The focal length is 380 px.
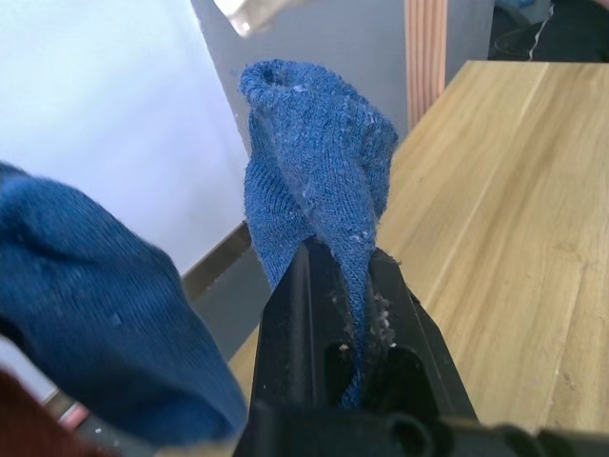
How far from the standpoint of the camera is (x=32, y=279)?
97mm

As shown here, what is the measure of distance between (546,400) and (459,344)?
54 millimetres

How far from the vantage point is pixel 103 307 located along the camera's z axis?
10.3 centimetres

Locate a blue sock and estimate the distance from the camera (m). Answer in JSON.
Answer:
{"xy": [319, 182], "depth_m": 0.083}

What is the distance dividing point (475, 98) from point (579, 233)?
0.242 metres

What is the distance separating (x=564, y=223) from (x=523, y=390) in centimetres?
14.0

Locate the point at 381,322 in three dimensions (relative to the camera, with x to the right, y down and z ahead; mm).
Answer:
(14, 16, 65)

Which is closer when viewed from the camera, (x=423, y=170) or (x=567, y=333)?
(x=567, y=333)

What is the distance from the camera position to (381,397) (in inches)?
2.54

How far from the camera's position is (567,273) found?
0.250m

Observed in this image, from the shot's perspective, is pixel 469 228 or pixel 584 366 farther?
pixel 469 228

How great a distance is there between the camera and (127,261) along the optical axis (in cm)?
10.7

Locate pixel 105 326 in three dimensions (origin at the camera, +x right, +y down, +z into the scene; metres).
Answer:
(-0.053, 0.027, 0.104)

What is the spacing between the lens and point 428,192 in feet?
1.167

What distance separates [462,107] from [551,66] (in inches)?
4.46

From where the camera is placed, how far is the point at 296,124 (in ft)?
0.285

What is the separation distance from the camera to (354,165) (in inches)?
3.34

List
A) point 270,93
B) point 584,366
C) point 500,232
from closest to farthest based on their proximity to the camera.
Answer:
1. point 270,93
2. point 584,366
3. point 500,232
